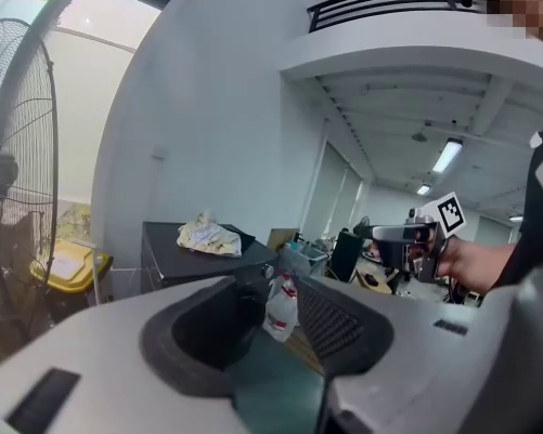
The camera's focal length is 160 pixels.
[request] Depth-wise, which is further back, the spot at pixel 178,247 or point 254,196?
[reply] point 254,196
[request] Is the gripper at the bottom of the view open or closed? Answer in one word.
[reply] Open
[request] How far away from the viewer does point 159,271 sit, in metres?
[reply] ~0.462 meters
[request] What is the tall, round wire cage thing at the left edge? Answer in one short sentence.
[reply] It looks like a large standing fan.
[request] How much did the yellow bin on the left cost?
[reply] Can't tell from the photo.
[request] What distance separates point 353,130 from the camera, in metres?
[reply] ~2.740 meters
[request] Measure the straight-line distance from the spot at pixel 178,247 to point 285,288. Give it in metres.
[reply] ~1.005 meters
